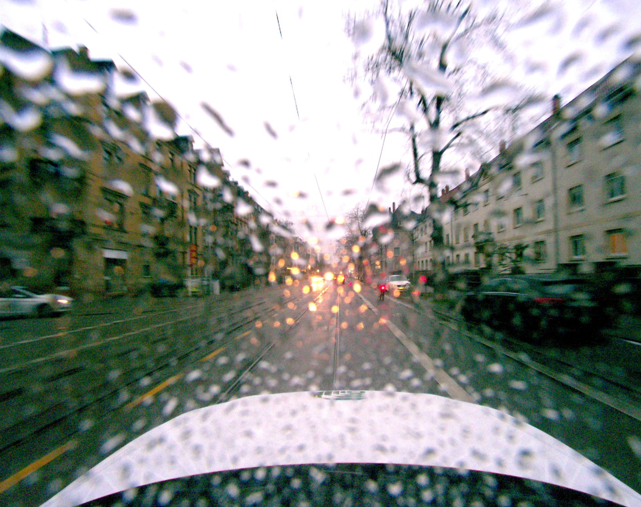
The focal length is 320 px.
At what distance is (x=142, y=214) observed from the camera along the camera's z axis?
2902 cm

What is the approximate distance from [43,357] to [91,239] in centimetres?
1841

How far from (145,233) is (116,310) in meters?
13.3

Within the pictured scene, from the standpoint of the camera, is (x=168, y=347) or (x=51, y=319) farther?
(x=51, y=319)

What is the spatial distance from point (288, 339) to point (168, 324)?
20.2 ft

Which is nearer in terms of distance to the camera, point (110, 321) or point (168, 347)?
point (168, 347)

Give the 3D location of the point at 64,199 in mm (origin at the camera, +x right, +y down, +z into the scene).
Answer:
(-18986, -3927, 24782)

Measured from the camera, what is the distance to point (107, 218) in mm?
27871

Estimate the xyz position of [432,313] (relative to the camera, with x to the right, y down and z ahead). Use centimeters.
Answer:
(453, 235, 1230)

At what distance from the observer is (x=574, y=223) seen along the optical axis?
19272 millimetres

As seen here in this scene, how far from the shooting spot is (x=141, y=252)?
28.3 meters

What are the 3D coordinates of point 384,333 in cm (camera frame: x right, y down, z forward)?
(168, 208, 810)

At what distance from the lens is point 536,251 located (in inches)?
908

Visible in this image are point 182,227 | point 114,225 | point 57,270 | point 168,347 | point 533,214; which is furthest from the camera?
point 182,227

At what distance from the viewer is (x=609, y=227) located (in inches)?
657

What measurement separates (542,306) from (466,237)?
32.9 metres

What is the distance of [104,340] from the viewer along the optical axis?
898cm

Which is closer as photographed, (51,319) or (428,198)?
(428,198)

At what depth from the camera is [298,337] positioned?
8.04m

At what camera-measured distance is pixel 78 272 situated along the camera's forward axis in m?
22.0

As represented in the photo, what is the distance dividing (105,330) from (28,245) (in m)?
15.5

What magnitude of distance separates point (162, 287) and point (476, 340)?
87.0 ft

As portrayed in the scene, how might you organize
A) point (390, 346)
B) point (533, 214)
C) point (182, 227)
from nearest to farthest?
point (390, 346), point (533, 214), point (182, 227)
